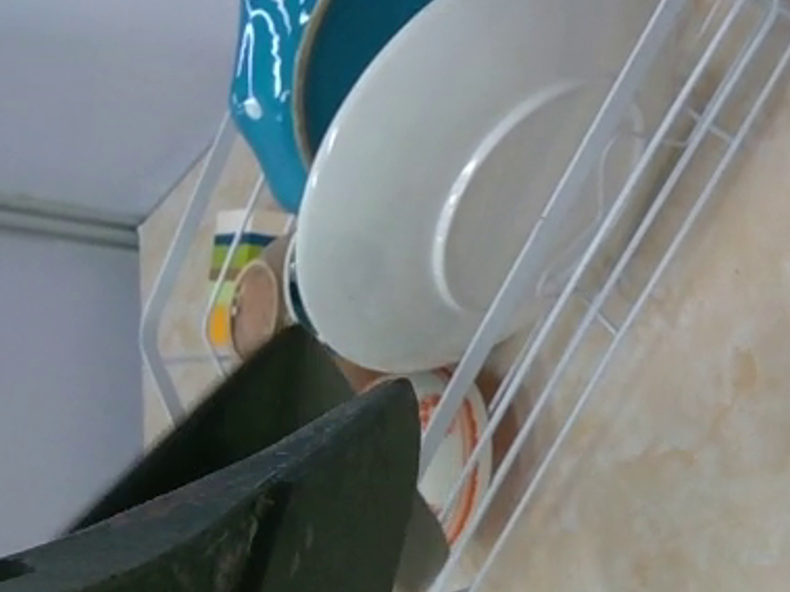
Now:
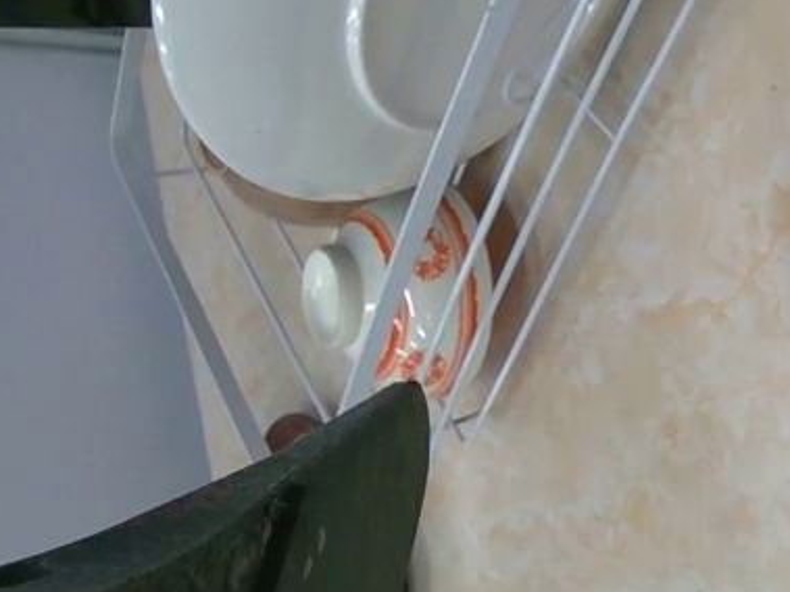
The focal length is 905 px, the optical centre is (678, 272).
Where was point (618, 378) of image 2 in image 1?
[594, 523]
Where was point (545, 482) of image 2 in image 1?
out of view
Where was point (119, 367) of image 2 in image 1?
hidden
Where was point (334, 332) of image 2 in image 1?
hidden
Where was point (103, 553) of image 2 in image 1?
on the gripper
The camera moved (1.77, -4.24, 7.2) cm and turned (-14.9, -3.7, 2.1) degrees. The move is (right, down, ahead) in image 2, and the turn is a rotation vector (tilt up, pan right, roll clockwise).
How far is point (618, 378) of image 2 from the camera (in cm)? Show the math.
In image 1: (594, 523)
Lens distortion: small
Without the rotation = (594, 523) rotated by (14.9, 3.7, -2.1) degrees = (660, 283)
Disparity in y = 283 - 378 = -95 px
Pixels from centre = 283 - 272 = 11 px
Depth = (focal length * move down - pixels from centre * move ahead) / disparity = (905 * (-4.24) - 11 * 7.2) / (-95) = (-3837.2 - 79.2) / (-95) = -3916.4 / (-95) = 41.2 cm
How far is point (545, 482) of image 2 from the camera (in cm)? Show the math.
In image 1: out of view, so can't triangulate
Estimated depth ≈ 45.9 cm
